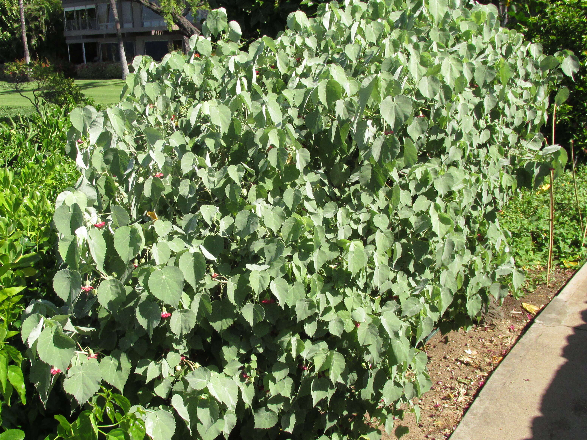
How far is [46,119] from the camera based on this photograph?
5.80m

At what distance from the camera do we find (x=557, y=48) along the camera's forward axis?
663cm

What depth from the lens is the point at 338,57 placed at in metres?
2.87

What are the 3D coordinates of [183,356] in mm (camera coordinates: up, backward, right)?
(-528, -2195, -426)

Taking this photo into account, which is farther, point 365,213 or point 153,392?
point 365,213

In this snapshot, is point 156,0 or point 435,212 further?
point 156,0

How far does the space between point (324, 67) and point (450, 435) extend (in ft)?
6.61

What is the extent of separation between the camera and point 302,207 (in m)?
2.46

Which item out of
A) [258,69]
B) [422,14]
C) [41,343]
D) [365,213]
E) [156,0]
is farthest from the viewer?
[156,0]

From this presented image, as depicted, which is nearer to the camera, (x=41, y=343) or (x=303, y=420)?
(x=41, y=343)

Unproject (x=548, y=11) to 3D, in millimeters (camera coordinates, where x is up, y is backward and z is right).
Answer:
(2316, -6700, 2821)

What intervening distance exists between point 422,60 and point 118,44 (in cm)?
4888

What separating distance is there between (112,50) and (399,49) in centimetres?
5276

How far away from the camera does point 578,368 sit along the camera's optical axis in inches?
143

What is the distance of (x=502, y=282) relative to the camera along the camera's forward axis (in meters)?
4.09

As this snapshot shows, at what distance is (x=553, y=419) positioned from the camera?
3.20 meters

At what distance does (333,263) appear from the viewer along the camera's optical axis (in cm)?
240

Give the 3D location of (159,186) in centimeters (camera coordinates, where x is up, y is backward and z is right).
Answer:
(13, -209, -49)

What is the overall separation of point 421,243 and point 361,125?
66cm

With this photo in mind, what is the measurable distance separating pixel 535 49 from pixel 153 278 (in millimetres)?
3166

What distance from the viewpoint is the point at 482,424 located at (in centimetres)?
316

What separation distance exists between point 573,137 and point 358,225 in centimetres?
519

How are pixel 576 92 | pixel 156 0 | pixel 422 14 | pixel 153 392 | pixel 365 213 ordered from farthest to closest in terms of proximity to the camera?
pixel 156 0
pixel 576 92
pixel 422 14
pixel 365 213
pixel 153 392
